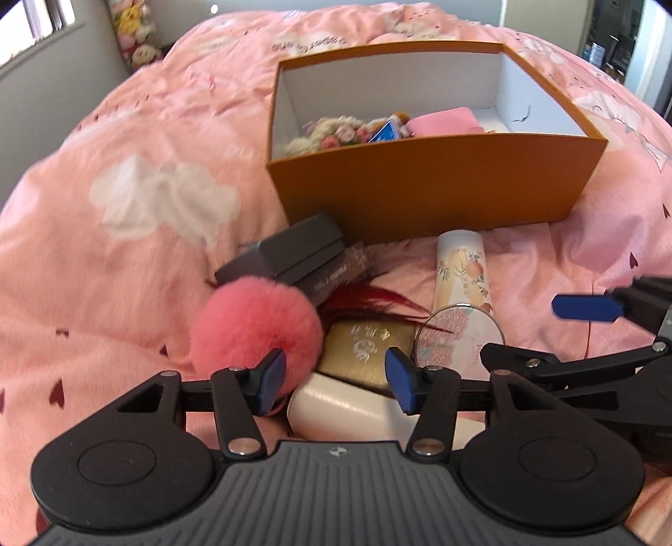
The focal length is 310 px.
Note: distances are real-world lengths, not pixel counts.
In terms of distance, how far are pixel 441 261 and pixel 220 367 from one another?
7.69 inches

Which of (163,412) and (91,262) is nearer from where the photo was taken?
(163,412)

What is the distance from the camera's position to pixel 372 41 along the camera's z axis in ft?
1.926

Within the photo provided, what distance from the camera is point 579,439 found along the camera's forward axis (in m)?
0.049

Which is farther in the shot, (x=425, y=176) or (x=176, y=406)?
(x=425, y=176)

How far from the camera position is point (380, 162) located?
0.694ft

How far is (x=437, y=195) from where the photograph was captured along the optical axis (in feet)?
0.799

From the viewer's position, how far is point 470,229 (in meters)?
0.286

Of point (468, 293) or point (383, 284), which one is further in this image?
point (383, 284)

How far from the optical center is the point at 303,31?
22.22 inches

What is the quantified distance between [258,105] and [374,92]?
0.160 meters

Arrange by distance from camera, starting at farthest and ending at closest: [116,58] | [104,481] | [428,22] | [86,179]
[116,58] > [428,22] > [86,179] > [104,481]

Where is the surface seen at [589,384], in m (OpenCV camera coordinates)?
(0.099, 0.041, 0.089)

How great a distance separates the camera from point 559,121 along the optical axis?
0.239 meters

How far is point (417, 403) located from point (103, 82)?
7.418 feet

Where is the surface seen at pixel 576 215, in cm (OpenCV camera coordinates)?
(25.7, -7.1, 26.1)

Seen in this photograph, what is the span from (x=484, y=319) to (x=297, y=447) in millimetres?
201

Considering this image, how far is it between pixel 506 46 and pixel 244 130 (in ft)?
1.169

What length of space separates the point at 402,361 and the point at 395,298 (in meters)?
0.130

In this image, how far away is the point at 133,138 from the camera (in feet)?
0.889

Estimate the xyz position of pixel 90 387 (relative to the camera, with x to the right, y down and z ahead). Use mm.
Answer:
(-136, 59, 126)

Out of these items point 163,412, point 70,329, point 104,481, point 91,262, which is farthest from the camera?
point 91,262

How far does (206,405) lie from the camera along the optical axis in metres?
0.091
